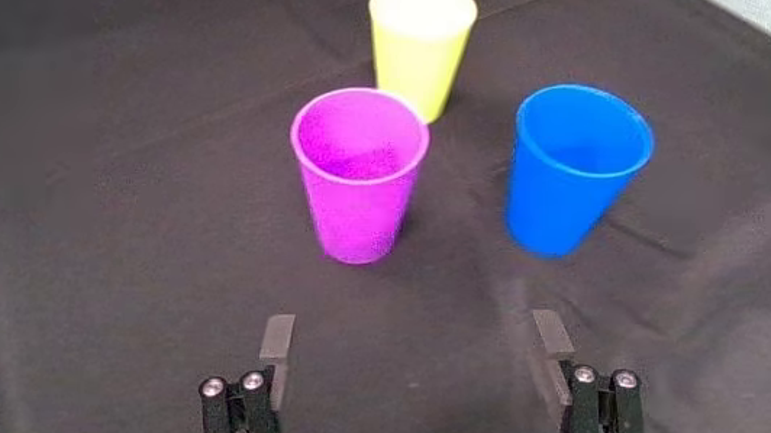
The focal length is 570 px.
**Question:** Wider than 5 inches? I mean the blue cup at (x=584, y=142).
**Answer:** No.

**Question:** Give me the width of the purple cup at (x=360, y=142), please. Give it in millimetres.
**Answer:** 58 millimetres.

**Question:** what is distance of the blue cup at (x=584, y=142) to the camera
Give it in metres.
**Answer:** 0.317 metres.

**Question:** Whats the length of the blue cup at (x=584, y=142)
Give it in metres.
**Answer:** 0.091 metres.

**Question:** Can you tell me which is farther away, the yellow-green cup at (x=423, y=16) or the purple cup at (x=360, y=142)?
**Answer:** The yellow-green cup.

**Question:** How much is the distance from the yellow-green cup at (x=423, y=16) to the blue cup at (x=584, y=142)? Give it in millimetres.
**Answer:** 126 millimetres.

